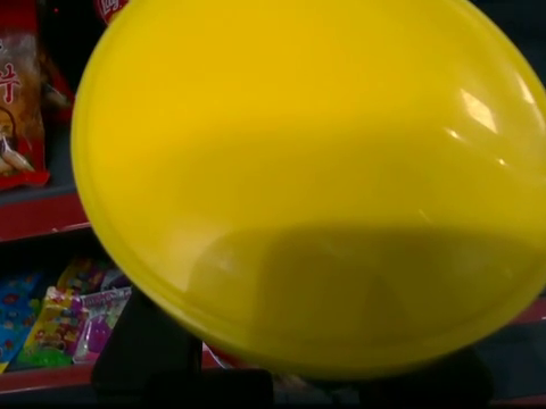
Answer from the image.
closer to viewer the spot at pixel (542,333) vs the spot at pixel (46,326)	spot at pixel (46,326)
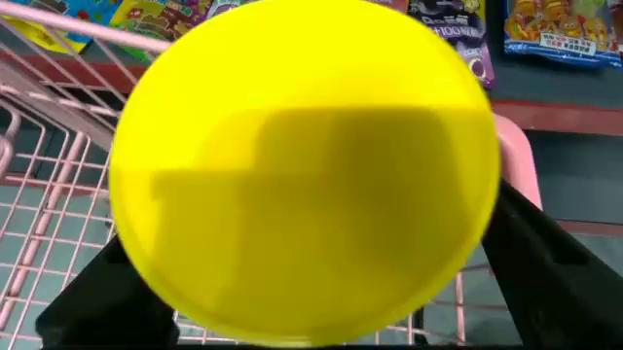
closer to viewer the spot at pixel (502,32) vs the spot at pixel (321,219)	spot at pixel (321,219)
